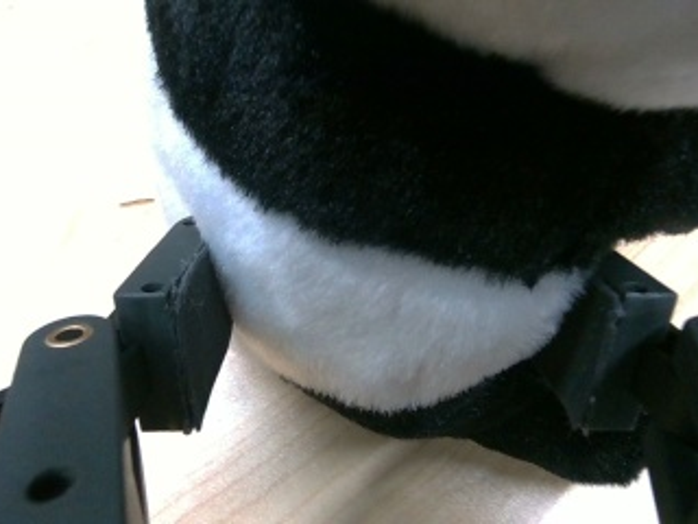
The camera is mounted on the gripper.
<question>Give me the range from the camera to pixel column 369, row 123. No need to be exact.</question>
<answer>Approx. 7 cm.</answer>
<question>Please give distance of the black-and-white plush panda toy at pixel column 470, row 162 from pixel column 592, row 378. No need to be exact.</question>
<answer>Approx. 4 cm.</answer>
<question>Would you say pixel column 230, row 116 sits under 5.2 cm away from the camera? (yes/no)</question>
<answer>No.</answer>
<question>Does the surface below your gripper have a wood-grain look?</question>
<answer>Yes, it has a light wood-grain look.</answer>
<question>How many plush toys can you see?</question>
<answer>I can see one plush toy.</answer>
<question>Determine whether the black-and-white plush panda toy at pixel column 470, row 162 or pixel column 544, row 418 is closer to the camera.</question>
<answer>The black-and-white plush panda toy at pixel column 470, row 162.</answer>
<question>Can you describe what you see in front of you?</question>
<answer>A black-and-white plush toy sits between my two dark gripper fingers on a light wood-grain surface.</answer>
